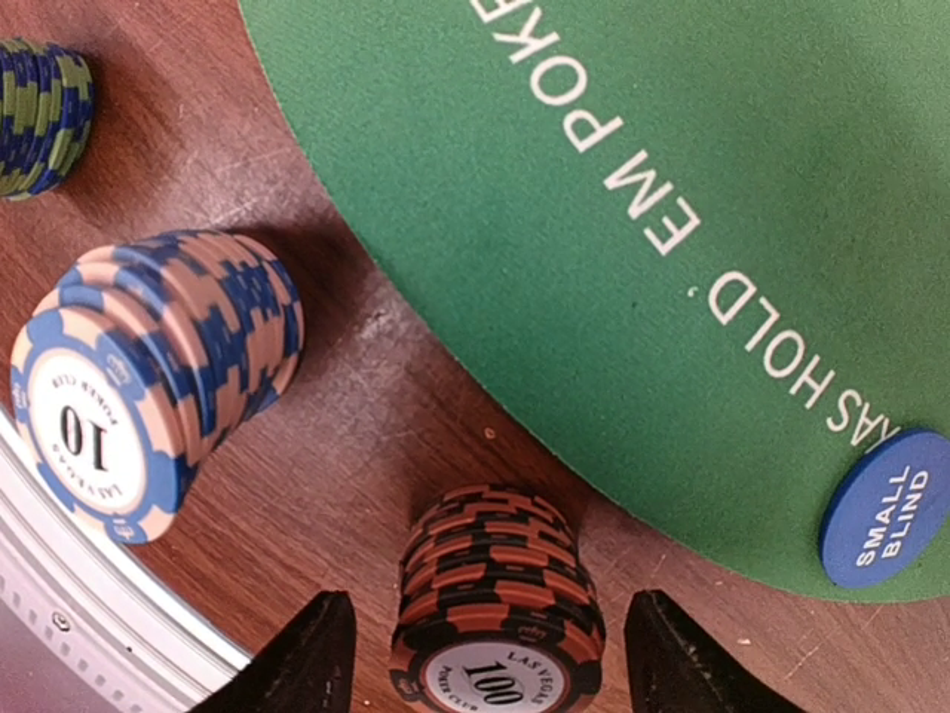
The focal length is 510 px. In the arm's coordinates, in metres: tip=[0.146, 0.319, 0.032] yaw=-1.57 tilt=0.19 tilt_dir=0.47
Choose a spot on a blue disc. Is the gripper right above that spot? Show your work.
Blue disc: pixel (888, 508)
Where the gripper would land: (490, 623)
Gap right in the picture ≈ 0.103 m
Gap up in the picture ≈ 0.011 m
Picture right, in the arm's axes = (cos(yaw), sin(yaw)) = (cos(-1.57), sin(-1.57)) = (0.001, -1.000)
Picture up, in the arm's axes = (-sin(yaw), cos(yaw)) = (1.000, 0.001)
Move = gap right × picture right + gap up × picture up = 0.103 × (0.001, -1.000) + 0.011 × (1.000, 0.001) = (0.011, -0.103) m
New position = tip + move = (0.146, 0.319) + (0.011, -0.103) = (0.157, 0.216) m
Length of the move = √(0.011² + (-0.103)²) = 0.104 m
Lined up (within 0.02 m)? 0.104 ≥ 0.02, so no
